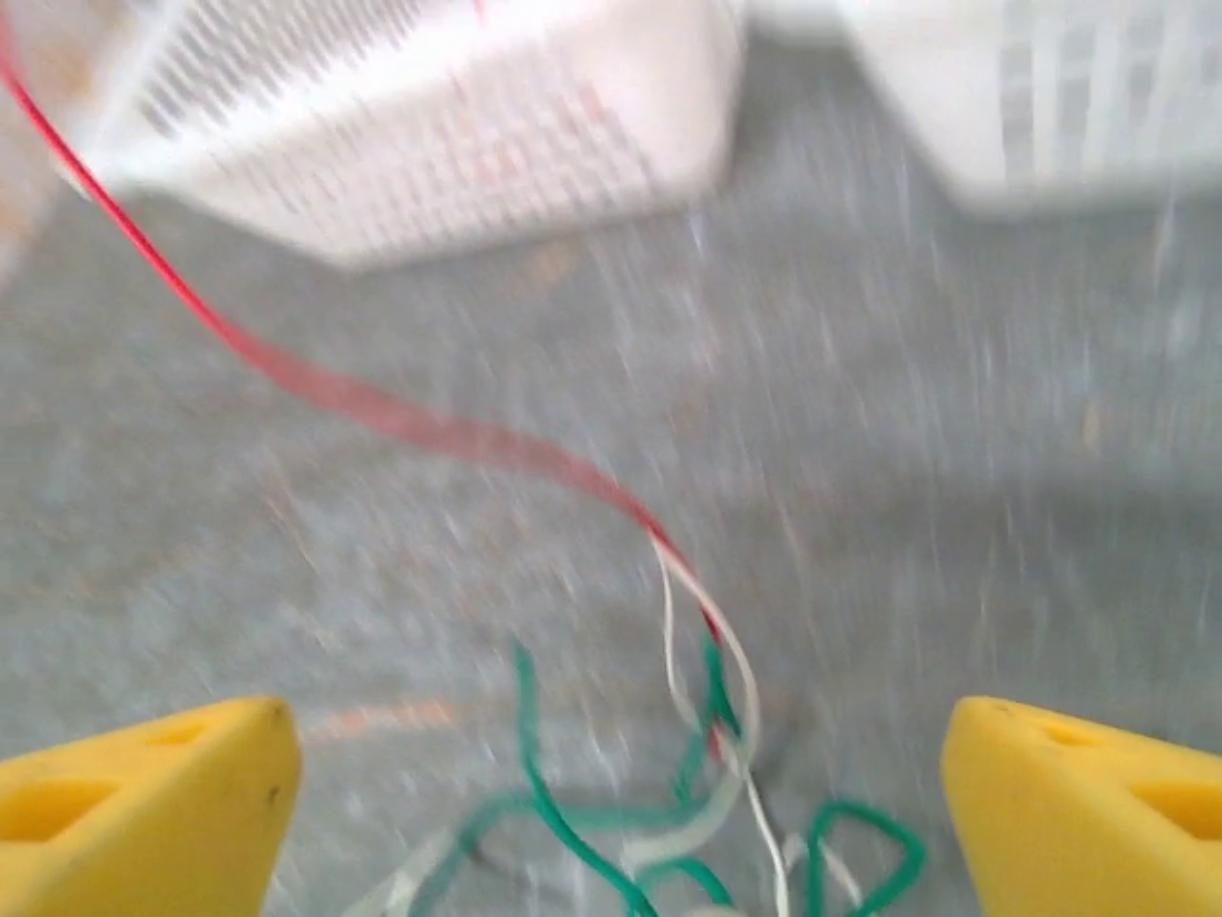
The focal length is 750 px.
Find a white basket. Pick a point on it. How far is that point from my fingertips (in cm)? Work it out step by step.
Where the fingertips would meet: at (621, 733), depth ~ 9.3 cm
White basket: at (367, 132), depth ~ 23.1 cm
Forward = object depth - fingertip depth = 23.1 - 9.3 = 13.8 cm
Right of the fingertips ~ -7.9 cm
Down from the fingertips ~ -13.5 cm
Distance = sqrt(forward**2 + right**2 + down**2) = sqrt(13.8**2 + (-7.9)**2 + (-13.5)**2) = 20.9 cm
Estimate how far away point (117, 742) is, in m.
0.08
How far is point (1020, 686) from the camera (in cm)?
16.2
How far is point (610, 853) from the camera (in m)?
0.19
